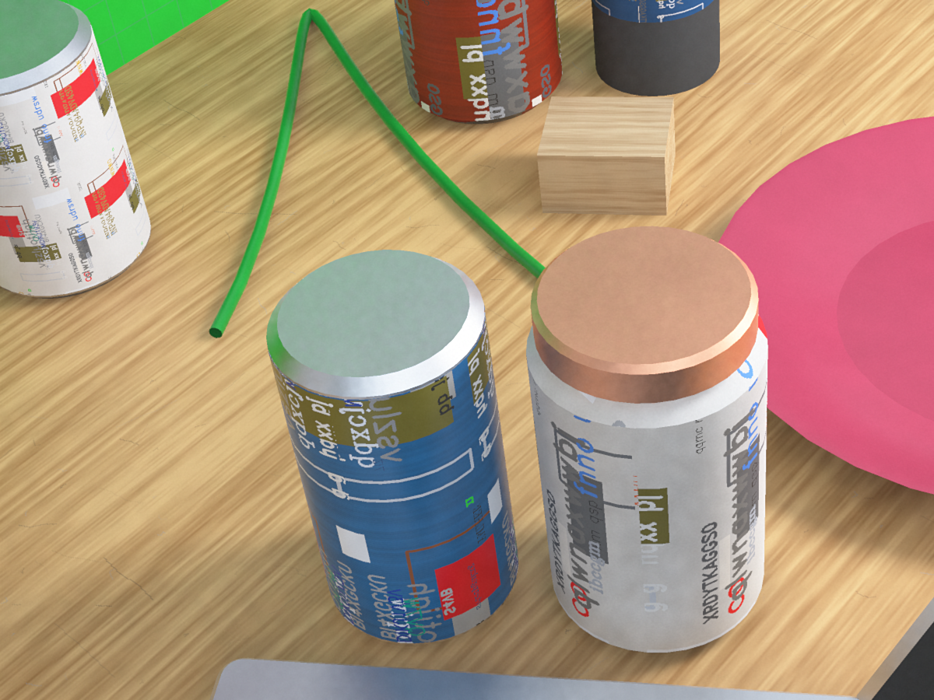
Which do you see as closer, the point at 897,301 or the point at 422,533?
the point at 422,533

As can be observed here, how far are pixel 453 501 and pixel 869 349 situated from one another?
0.203 metres

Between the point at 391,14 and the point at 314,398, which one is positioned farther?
the point at 391,14

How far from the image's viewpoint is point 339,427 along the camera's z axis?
0.477 meters

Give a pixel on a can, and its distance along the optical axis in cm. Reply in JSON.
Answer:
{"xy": [398, 442], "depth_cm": 47.9}

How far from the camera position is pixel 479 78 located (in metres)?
0.747

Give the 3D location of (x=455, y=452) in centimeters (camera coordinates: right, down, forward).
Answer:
(-0.3, 3.1, 49.1)

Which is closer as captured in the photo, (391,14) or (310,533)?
(310,533)

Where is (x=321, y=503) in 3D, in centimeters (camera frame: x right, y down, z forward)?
(-4.5, 4.8, 51.0)

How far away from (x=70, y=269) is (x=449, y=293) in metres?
0.262

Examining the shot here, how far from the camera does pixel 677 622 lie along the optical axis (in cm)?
51.6

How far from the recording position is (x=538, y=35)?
0.746 meters

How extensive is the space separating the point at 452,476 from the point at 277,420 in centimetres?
15.6

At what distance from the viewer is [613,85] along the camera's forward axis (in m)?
0.780

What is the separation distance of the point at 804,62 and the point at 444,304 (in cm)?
36.0

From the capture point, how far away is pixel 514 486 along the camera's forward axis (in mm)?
596

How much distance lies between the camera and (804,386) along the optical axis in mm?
597

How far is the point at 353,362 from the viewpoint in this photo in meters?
0.471
